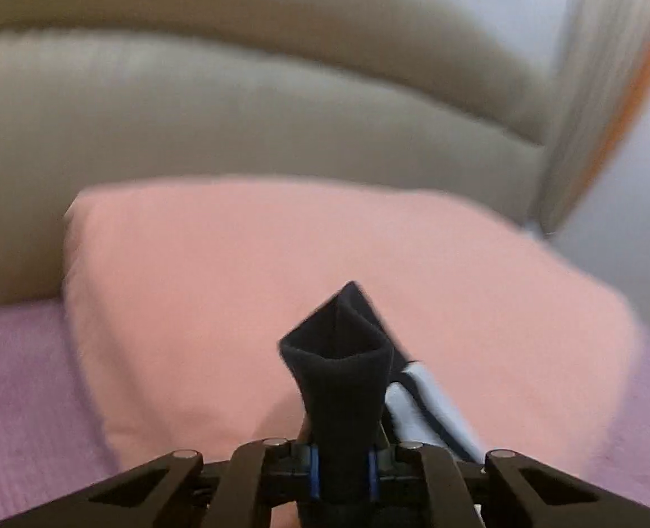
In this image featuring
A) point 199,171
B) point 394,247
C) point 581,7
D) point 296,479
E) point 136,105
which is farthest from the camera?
point 581,7

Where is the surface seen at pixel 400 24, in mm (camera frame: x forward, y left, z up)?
(760, -146, 499)

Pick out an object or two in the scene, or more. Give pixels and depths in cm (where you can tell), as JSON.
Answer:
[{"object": "white-striped sleeve", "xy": [424, 414]}, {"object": "beige padded headboard", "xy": [232, 105], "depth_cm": 60.2}, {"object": "pink pillow", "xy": [289, 285], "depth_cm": 31.0}]

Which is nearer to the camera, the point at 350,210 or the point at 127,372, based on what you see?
the point at 127,372

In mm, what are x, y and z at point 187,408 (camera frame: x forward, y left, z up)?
(223, 80, -81)

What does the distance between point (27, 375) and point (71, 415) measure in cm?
8.2

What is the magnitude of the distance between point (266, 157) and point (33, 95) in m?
0.38

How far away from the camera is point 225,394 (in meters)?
0.23

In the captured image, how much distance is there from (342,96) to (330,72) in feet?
0.17

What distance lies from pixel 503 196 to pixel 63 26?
4.130 feet

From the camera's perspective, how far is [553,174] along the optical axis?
1744mm

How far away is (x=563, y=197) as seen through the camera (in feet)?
5.70

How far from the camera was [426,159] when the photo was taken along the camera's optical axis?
0.94 m

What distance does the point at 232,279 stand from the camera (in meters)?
0.30

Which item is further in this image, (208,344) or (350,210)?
(350,210)

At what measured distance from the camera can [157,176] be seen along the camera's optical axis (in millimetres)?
551

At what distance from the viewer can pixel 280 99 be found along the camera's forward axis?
65.4 centimetres

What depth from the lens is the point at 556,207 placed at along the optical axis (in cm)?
177.3
